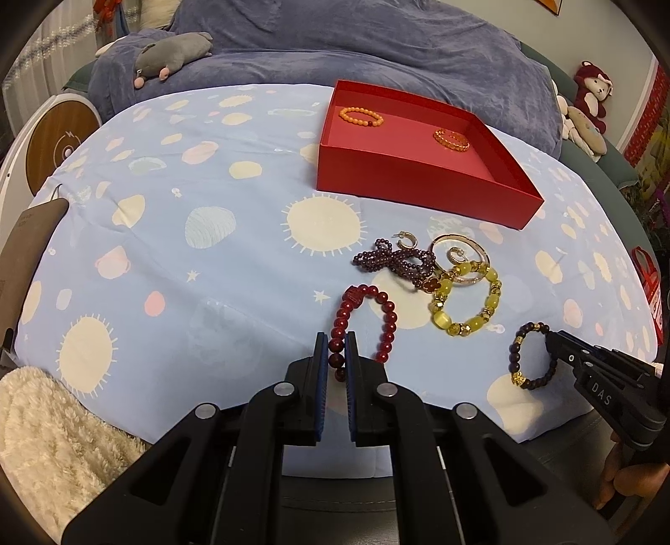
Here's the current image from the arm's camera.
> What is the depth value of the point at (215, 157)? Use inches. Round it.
About 10 in.
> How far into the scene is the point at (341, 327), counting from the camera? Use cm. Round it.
About 15 cm.
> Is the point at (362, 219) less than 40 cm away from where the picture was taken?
Yes.
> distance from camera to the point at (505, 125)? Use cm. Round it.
About 78 cm.
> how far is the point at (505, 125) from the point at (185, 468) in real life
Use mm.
About 1246 mm.
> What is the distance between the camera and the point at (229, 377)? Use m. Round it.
About 0.13 m.
